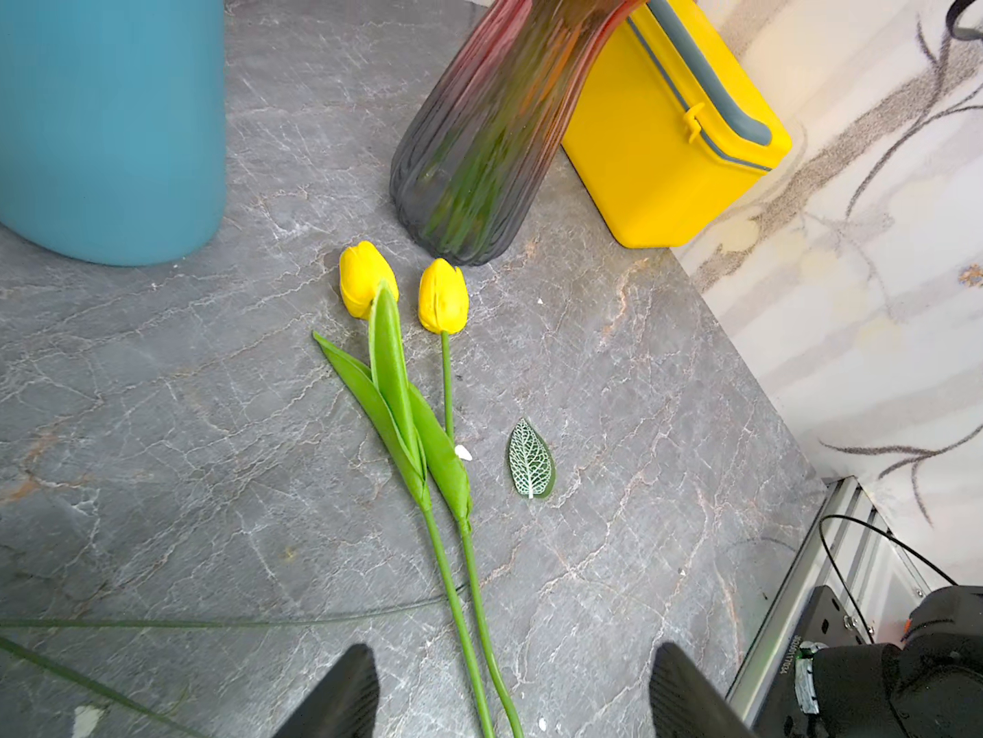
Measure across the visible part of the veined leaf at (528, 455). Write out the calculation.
Real size ~ 5.1 cm
Opposite edges: (520, 420), (539, 496)
Size in the image = sqrt((539 - 520)**2 + (496 - 420)**2) = 78 px
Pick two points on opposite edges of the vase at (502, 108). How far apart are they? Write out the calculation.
Real size ~ 8.0 cm
Opposite edges: (442, 76), (560, 139)
Size in the image = sqrt((560 - 442)**2 + (139 - 76)**2) = 134 px
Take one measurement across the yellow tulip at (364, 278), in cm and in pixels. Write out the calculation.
Real size ~ 3.2 cm
Opposite edges: (341, 294), (388, 263)
Size in the image = sqrt((388 - 341)**2 + (294 - 263)**2) = 56 px
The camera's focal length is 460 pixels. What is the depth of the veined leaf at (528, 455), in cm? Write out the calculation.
Depth = focal length * real size / size in the image = 460 * 5.1 / 78 = 30.1 cm
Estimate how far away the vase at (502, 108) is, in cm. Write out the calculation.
Depth = focal length * real size / size in the image = 460 * 8.0 / 134 = 27.5 cm
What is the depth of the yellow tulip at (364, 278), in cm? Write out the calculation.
Depth = focal length * real size / size in the image = 460 * 3.2 / 56 = 26.3 cm
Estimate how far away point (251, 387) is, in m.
0.234
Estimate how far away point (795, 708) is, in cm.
33.3
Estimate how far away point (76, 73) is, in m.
0.155
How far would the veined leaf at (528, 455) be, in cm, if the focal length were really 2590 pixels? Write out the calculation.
Depth = focal length * real size / size in the image = 2590 * 5.1 / 78 = 169.3 cm
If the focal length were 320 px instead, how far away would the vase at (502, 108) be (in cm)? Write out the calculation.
Depth = focal length * real size / size in the image = 320 * 8.0 / 134 = 19.1 cm
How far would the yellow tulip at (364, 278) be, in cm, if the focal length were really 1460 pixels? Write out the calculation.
Depth = focal length * real size / size in the image = 1460 * 3.2 / 56 = 83.4 cm
